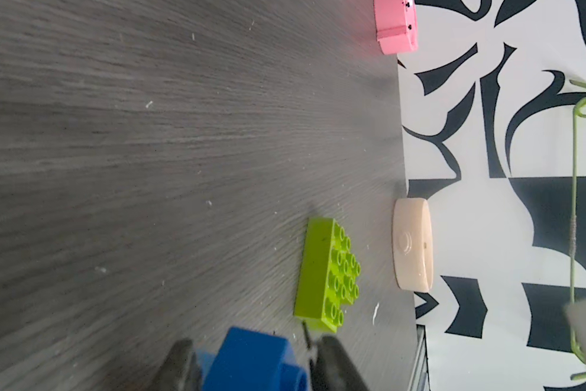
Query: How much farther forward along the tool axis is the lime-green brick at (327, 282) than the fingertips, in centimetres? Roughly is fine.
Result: 13
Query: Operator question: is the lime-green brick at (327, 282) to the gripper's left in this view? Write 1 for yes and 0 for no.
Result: 0
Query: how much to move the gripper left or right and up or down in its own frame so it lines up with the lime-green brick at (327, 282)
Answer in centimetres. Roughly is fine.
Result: right 5; down 11
